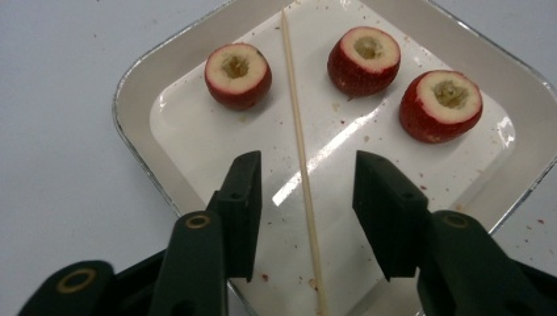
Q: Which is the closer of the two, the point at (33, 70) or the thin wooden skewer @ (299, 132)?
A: thin wooden skewer @ (299, 132)
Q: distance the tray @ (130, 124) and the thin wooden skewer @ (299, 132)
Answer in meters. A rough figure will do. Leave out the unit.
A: 0.07
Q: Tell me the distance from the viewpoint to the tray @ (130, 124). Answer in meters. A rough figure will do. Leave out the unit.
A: 0.12
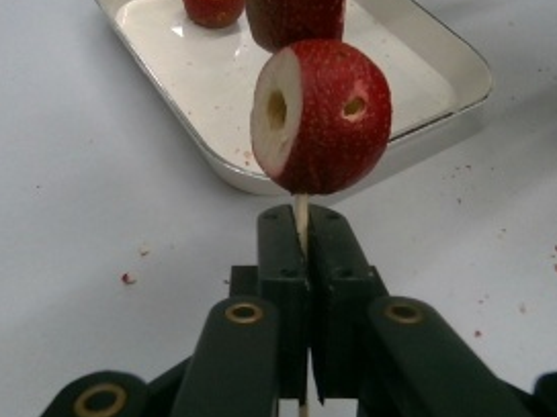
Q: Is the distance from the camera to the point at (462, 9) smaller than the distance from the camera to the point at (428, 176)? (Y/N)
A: N
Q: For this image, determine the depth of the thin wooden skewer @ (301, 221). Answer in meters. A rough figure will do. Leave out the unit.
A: 0.09
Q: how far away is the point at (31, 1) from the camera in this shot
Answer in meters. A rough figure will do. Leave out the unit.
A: 0.21
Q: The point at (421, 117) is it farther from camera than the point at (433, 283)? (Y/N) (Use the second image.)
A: Y
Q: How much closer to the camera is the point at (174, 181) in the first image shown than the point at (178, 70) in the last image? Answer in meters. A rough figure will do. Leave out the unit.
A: 0.07
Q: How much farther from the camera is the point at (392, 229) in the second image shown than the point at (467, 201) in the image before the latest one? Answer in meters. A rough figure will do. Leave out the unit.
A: 0.05
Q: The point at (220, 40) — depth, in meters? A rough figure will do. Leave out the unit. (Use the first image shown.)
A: 0.15
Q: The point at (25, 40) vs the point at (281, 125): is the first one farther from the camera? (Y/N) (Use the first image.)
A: Y
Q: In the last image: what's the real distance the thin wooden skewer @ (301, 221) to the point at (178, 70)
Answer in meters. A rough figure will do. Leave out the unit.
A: 0.13
